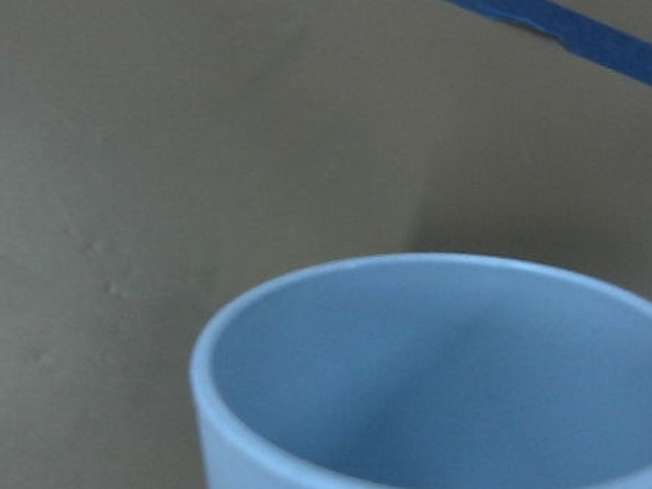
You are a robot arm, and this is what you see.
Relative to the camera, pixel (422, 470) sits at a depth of 15.6cm.
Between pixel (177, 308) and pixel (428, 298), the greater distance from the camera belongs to pixel (177, 308).
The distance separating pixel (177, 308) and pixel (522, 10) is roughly 11.7cm.
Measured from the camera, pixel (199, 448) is 18.4cm away.
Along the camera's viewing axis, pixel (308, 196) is 17.5cm out.
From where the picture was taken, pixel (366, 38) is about 17.0cm away.
